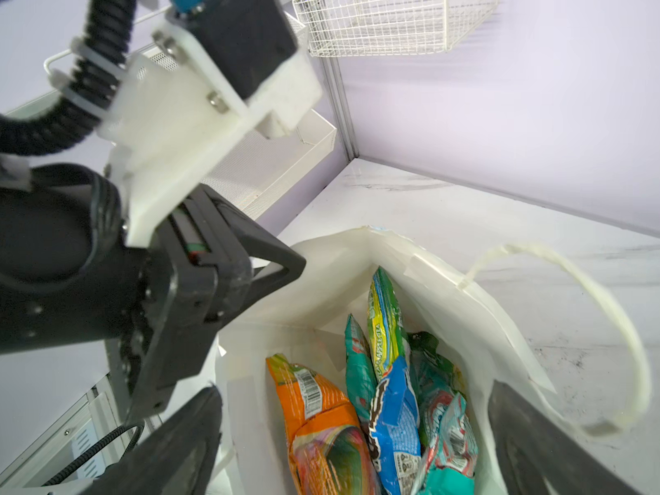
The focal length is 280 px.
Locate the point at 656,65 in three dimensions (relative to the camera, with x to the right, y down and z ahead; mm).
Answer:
(424, -221, 321)

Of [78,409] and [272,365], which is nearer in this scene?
[272,365]

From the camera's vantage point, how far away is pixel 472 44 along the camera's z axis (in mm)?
452

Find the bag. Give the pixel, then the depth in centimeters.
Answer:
[431, 274], 18.5 centimeters

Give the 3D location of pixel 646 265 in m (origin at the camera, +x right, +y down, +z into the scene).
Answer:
(0.497, 0.027, 0.398)

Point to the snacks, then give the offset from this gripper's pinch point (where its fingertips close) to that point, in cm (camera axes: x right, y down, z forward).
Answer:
[392, 411], offset (3.9, 6.4, 10.6)

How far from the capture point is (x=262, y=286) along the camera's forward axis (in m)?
0.175

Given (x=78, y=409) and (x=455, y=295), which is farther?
(x=78, y=409)

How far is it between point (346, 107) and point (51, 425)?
2.967ft

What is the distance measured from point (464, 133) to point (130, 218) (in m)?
0.629

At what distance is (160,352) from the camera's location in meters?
0.097

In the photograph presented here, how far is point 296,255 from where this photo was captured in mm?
179

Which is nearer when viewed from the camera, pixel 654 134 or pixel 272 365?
pixel 272 365

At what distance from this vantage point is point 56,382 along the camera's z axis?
558 mm

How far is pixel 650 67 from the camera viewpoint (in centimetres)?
32.5

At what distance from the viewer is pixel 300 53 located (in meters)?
0.101

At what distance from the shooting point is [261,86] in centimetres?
9.9

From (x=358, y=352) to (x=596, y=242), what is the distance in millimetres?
470

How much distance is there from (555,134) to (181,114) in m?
0.585
